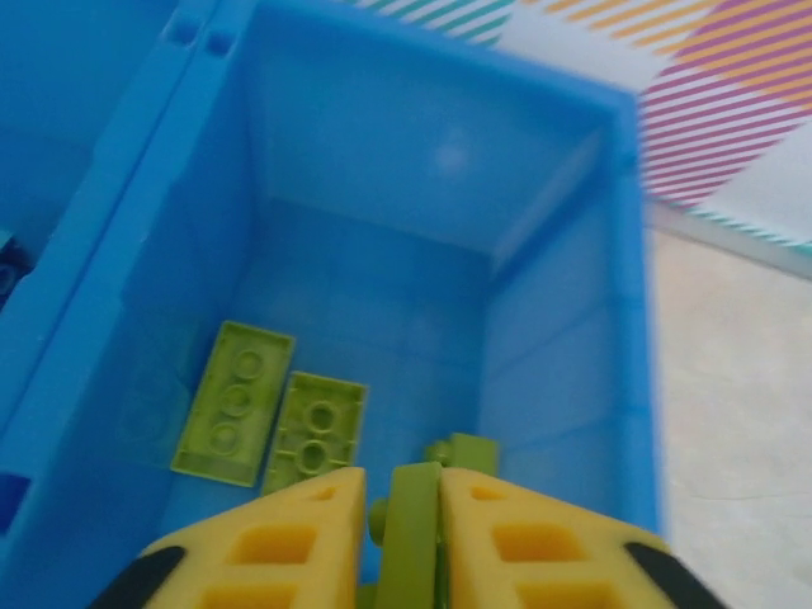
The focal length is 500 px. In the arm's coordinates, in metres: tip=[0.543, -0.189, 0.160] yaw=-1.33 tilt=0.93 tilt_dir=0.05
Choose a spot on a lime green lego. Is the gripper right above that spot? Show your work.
Lime green lego: at (419, 533)
Spot straight below the gripper: (403, 494)
Gap right in the image ≈ 0.000 m
Gap up in the image ≈ -0.006 m
Image right, in the arm's axes = (cos(yaw), sin(yaw)) = (cos(-1.33), sin(-1.33)) = (0.238, -0.971)
Image up, in the arm's axes = (-sin(yaw), cos(yaw)) = (0.971, 0.238)
Move = gap right × image right + gap up × image up = 0.000 × (0.238, -0.971) + (-0.006) × (0.971, 0.238) = (-0.006, -0.001) m
New position = tip + move = (0.543, -0.189) + (-0.006, -0.001) = (0.537, -0.190) m
Length of the move = √((-0.006)² + (-0.001)²) = 0.006 m
Lined up (within 0.02 m)? 0.006 < 0.02, so yes
